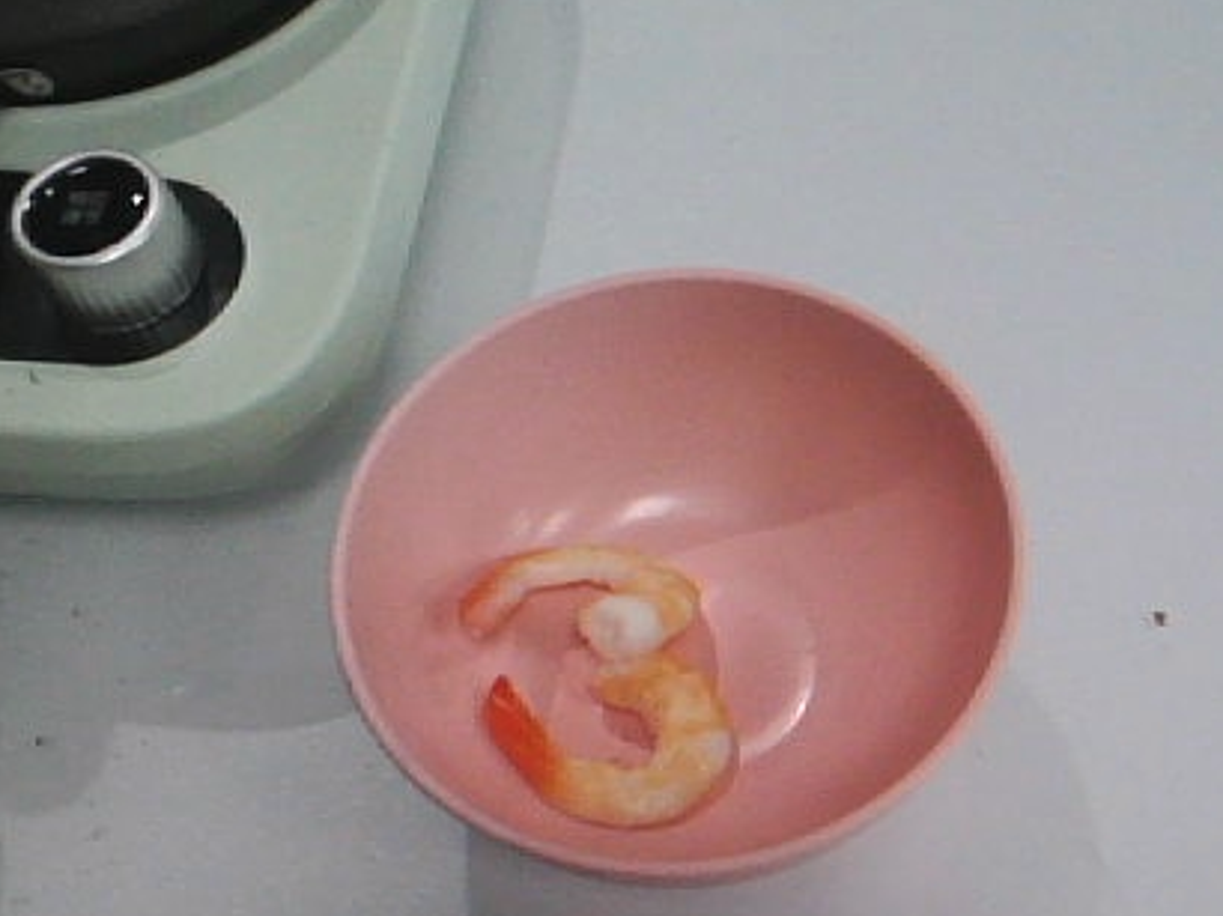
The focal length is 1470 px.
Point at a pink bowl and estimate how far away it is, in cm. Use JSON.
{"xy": [738, 428], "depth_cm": 33.6}
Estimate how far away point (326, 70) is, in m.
0.35
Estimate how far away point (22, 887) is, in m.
0.33
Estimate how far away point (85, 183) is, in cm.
30.9
